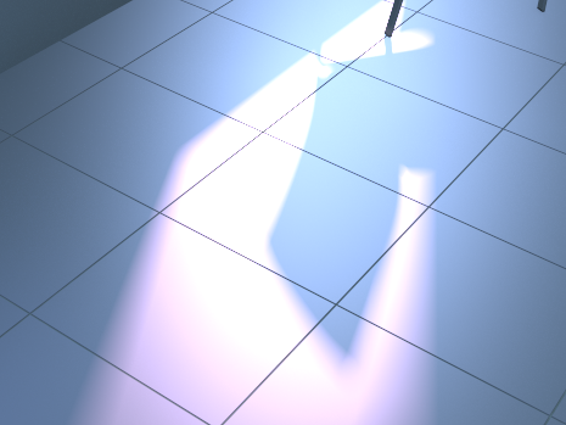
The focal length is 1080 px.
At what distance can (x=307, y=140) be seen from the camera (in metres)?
2.27

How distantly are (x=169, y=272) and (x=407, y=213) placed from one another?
0.49 metres

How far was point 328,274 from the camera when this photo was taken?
1.95 m

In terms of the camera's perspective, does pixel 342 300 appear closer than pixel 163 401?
No

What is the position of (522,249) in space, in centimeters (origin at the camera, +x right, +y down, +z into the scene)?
(44, 7, 206)

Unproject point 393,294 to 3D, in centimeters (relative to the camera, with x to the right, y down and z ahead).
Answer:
(19, 14, 193)

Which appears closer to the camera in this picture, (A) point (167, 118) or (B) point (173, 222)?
(B) point (173, 222)

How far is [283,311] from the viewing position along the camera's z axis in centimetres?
186

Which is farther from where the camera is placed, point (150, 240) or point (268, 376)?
point (150, 240)

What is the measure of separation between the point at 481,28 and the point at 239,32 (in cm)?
61

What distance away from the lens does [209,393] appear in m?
1.70

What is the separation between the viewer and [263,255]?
1972mm

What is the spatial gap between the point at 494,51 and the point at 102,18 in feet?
3.12

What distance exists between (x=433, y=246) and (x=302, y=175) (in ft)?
1.00

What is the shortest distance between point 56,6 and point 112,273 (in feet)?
2.69

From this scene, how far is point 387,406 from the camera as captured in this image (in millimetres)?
1724

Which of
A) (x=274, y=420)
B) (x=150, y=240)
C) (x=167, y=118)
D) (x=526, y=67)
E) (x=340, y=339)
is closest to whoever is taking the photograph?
(x=274, y=420)

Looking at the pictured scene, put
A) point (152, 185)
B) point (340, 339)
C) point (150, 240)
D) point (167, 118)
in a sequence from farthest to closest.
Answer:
point (167, 118), point (152, 185), point (150, 240), point (340, 339)

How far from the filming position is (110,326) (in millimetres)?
1789

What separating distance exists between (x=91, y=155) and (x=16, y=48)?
39 centimetres

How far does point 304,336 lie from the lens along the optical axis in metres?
1.82

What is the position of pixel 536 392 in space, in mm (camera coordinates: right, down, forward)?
(401, 286, 1783)

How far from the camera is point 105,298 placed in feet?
6.04
